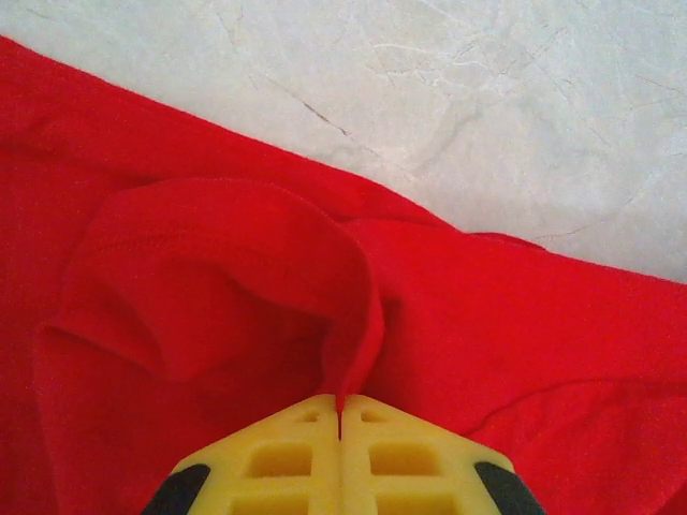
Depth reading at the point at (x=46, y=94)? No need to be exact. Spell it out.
Eleven centimetres.

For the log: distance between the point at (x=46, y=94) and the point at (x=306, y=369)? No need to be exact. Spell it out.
Ten centimetres.

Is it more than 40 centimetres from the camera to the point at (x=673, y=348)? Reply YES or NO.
NO.

